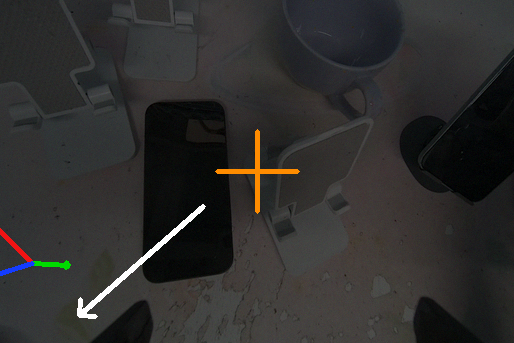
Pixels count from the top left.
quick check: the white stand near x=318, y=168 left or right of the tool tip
right
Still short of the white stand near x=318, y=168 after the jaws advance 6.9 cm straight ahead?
yes
